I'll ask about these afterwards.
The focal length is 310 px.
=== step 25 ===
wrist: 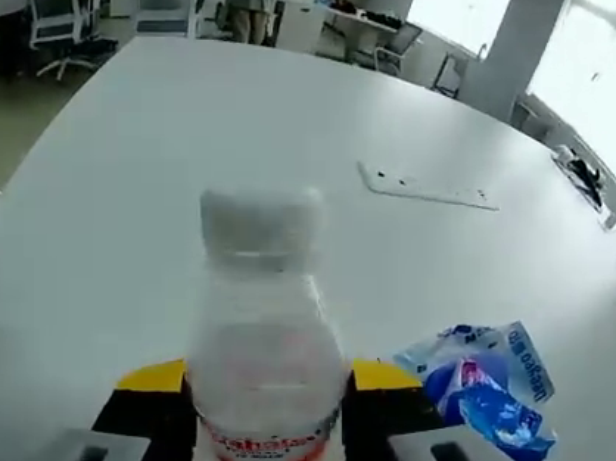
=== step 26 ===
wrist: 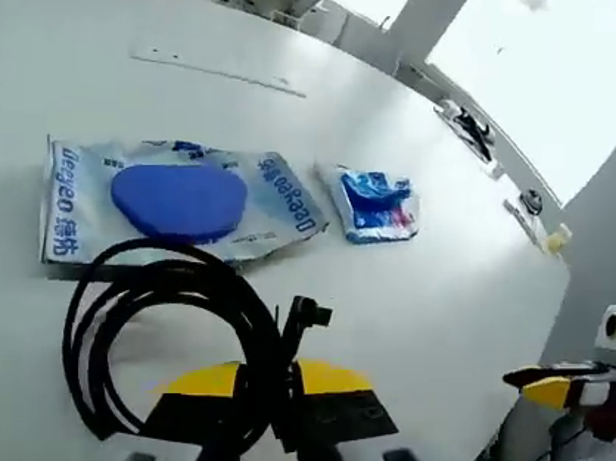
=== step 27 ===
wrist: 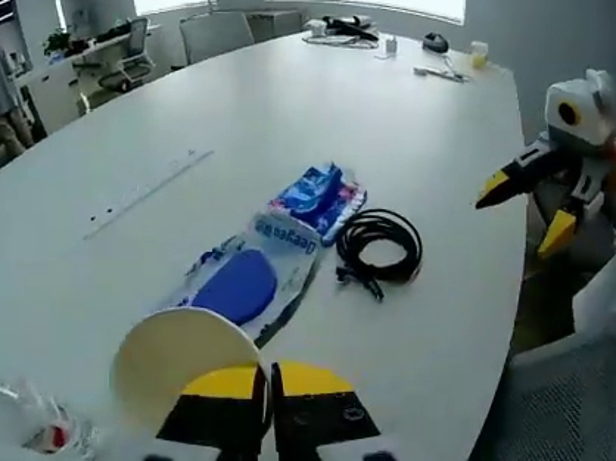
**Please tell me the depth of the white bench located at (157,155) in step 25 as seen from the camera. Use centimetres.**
32.4

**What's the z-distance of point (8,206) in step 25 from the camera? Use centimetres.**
20.8

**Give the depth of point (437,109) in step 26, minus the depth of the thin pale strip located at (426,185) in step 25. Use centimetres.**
96.5

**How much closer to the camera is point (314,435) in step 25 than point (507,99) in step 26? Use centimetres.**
188.6

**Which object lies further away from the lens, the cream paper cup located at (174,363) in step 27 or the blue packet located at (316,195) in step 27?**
blue packet

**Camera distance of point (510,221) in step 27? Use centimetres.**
44.1

